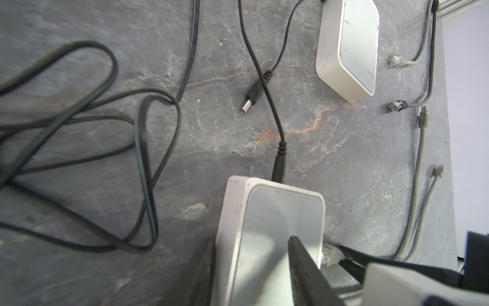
Along the horizontal axis, is the gripper to the left of the black power lead @ <53, 122>? -> No
The black power lead @ <53, 122> is the destination. Which way should the plug @ <255, 91> be pushed: left or right? -> Left
If the black power lead @ <53, 122> stays put, does the plug @ <255, 91> need a nudge closer to the camera or farther from the camera to meet it? -> Closer
Which vertical direction in the image leads the gripper toward the black power lead @ <53, 122>? -> Up
